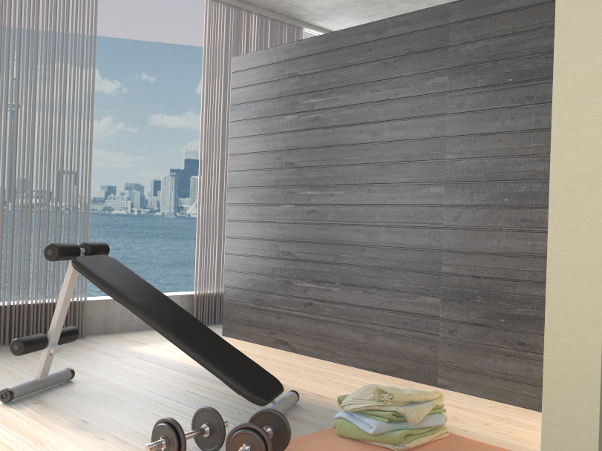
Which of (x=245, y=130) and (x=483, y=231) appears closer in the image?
(x=483, y=231)

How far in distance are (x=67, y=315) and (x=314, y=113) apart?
2.27m

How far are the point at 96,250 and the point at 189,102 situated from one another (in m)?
31.5

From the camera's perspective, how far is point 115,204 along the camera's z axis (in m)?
33.0

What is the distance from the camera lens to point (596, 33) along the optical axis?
7.09 feet

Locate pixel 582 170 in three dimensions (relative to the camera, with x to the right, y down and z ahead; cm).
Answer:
(95, -19, 219)

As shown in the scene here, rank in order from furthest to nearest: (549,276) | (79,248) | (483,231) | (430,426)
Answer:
(483,231) > (79,248) > (430,426) > (549,276)

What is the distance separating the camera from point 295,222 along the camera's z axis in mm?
4512

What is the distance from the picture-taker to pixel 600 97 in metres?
2.15

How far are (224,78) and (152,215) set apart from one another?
2869 cm

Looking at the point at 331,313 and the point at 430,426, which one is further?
the point at 331,313

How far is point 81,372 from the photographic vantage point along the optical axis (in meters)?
3.76

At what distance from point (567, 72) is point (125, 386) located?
2.59 meters

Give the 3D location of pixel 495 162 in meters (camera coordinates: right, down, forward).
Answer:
(1.01, -0.33, 3.40)

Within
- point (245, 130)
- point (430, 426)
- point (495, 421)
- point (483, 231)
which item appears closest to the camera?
point (430, 426)

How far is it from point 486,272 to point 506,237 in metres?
0.22

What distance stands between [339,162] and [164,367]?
166 cm

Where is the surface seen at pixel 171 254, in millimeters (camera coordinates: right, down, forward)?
(-6555, 1450, 33681)

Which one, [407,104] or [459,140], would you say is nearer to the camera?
[459,140]

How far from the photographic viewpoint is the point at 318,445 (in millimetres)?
2621

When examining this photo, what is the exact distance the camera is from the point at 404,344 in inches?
150

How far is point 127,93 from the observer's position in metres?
33.1

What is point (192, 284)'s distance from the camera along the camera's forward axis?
33.9 meters
